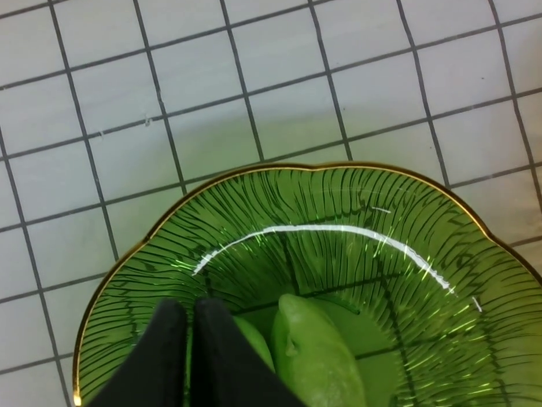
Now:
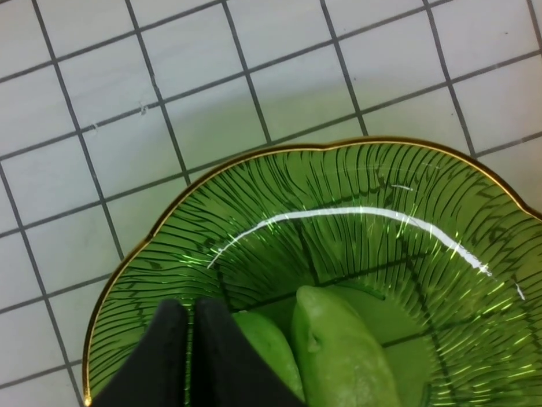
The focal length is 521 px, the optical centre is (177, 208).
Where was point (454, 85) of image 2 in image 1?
[434, 121]
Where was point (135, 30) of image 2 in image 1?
[145, 49]
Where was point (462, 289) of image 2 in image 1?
[431, 309]
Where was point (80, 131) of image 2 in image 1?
[86, 137]
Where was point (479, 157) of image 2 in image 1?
[452, 188]
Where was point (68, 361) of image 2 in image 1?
[57, 354]
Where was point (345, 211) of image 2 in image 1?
[328, 228]
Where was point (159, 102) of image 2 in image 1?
[163, 116]
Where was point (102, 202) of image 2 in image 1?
[102, 205]
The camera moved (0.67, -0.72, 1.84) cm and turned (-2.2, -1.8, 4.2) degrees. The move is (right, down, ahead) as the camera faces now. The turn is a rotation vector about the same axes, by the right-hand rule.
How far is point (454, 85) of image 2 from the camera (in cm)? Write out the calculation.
Same point in image 1: (434, 121)
Lens distortion: small
Without the rotation = (434, 121) rotated by (2.2, 1.8, -4.2) degrees = (449, 79)
Shift in y = 79 − 85 = -6 px, too small to triangulate
Depth ≈ 27.5 cm
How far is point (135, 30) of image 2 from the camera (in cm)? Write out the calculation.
Same point in image 1: (145, 49)
Lens distortion: small
Without the rotation = (145, 49) rotated by (2.2, 1.8, -4.2) degrees = (149, 29)
Shift in x = 149 − 135 = 14 px
Pixels from centre = 149 − 177 = -28 px
Depth = (focal length × move right − pixels from centre × move ahead) ÷ shift = (521 × 0.67 − (-28) × 1.84) ÷ 14 = (349.07 − (-51.52)) ÷ 14 = 400.59 ÷ 14 = 28.6 cm
